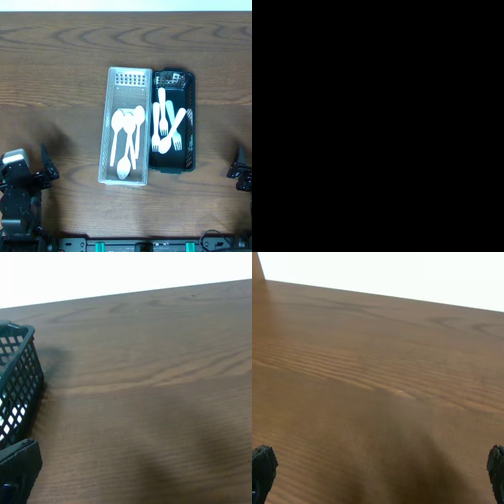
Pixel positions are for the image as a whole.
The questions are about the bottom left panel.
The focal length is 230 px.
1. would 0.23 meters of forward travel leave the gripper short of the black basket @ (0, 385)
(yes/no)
No
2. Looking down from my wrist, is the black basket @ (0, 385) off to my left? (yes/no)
Yes
